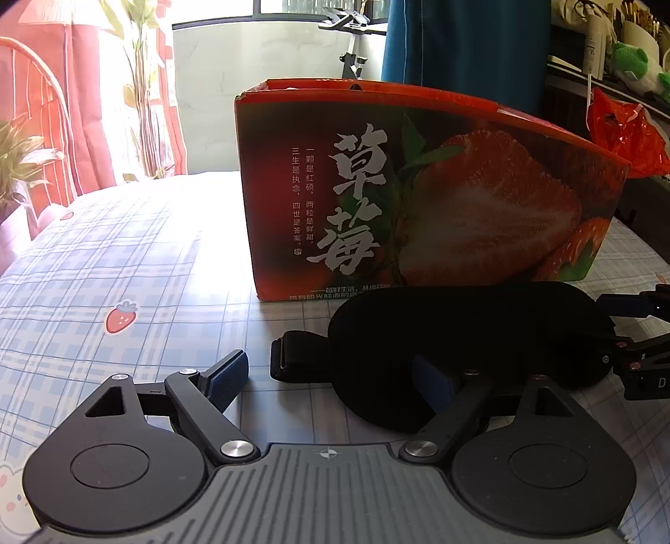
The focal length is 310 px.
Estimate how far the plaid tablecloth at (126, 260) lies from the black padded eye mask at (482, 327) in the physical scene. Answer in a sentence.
The distance is about 283 mm.
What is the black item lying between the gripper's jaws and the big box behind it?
A black eye mask
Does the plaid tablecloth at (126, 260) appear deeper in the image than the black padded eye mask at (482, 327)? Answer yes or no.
yes
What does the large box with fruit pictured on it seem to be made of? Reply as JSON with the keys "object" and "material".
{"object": "box", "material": "cardboard"}
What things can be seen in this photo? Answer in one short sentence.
A strawberry box, a black eye mask, a checked cloth, a blue curtain, a red bag, a green plush toy and black gripper parts are in view.
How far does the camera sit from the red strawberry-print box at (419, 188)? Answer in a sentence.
The camera is 162 mm from the red strawberry-print box at (419, 188).
